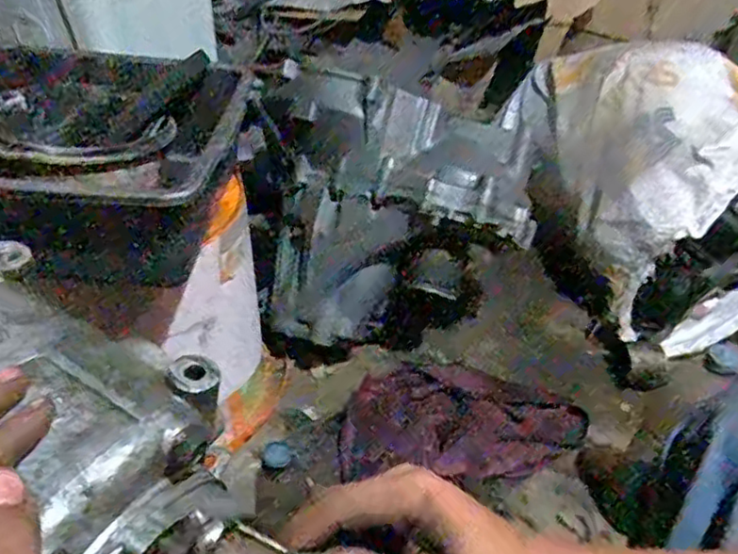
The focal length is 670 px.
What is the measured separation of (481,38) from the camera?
138.5 centimetres

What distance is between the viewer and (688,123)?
1100mm

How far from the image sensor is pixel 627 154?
3.615 feet

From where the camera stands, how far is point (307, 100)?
913 millimetres

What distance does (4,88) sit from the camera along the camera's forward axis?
73.0cm

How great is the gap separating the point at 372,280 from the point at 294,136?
0.241m

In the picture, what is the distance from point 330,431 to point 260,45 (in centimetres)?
81.7

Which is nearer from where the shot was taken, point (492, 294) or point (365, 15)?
point (492, 294)

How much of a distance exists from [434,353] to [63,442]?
792 millimetres

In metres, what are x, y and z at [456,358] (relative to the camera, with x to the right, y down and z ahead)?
(0.133, 0.124, 1.016)

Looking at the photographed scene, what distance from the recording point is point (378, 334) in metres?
1.033

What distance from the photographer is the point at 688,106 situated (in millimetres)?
1107

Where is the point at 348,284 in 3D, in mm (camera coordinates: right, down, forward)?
(-31, 11, 1015)

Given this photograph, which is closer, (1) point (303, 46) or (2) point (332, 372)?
(2) point (332, 372)

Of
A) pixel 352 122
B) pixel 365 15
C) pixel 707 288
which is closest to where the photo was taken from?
pixel 352 122

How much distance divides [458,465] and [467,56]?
87.6 cm

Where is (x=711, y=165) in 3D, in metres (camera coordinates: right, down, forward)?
(0.549, -0.179, 1.074)

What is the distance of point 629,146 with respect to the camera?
1.105m

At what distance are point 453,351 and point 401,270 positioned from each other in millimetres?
148

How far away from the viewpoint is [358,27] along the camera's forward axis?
129.9 centimetres

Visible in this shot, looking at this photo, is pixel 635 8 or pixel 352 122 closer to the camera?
pixel 352 122

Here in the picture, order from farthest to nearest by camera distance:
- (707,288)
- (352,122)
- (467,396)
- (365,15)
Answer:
(365,15) → (707,288) → (467,396) → (352,122)

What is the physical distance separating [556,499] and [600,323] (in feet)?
1.008
